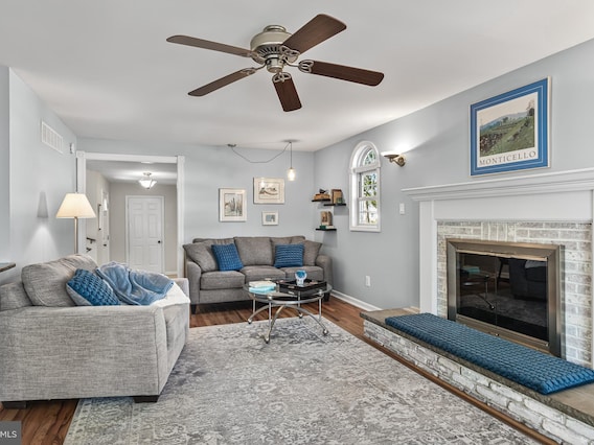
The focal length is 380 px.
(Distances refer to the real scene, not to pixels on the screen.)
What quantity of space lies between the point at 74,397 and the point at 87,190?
5.27m

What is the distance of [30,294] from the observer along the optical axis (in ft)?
8.04

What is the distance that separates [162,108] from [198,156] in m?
1.92

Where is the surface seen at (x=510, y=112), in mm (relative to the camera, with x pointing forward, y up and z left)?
(3041, 875, -1693)

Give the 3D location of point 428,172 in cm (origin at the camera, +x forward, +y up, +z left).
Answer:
(395, 52, -136)

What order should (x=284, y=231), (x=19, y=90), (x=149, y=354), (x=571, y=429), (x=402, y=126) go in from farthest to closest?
(x=284, y=231)
(x=402, y=126)
(x=19, y=90)
(x=149, y=354)
(x=571, y=429)

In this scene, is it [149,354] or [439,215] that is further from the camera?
[439,215]

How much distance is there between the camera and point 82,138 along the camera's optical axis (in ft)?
16.9

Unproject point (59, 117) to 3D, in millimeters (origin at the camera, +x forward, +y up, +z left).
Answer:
(4127, 1183, 2678)

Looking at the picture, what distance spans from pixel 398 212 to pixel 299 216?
2.34 metres

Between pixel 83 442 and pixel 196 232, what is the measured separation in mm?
3904

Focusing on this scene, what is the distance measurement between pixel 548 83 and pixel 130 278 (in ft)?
11.7

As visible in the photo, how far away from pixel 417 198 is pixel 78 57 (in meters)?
3.18

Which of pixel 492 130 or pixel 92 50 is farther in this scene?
pixel 492 130

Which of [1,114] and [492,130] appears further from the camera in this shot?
[492,130]

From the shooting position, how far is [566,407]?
6.62 feet

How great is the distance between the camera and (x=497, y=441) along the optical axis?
6.86 feet

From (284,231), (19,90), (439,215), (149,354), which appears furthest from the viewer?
(284,231)

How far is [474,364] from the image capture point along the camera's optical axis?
8.36 ft

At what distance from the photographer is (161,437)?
81.3 inches

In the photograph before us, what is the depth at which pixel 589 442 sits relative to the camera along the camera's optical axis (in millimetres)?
1946

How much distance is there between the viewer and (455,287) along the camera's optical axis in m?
3.56

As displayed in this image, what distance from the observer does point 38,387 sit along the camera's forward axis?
7.59ft
